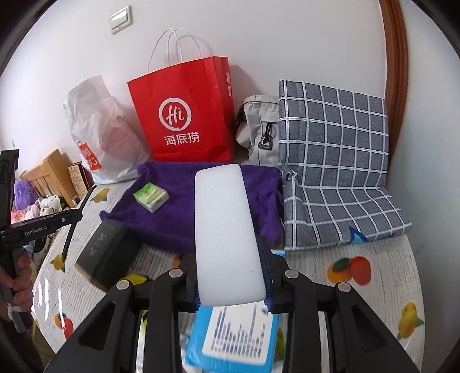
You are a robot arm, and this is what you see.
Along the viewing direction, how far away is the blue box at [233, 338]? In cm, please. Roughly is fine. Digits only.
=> 13
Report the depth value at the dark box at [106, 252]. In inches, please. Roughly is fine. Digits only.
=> 9
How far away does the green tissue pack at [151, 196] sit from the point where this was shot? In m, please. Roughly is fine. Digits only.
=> 0.35
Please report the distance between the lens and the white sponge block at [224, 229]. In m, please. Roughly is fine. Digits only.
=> 0.09
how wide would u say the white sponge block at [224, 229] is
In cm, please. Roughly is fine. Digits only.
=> 3
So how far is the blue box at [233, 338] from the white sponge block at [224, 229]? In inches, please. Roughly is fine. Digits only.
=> 5
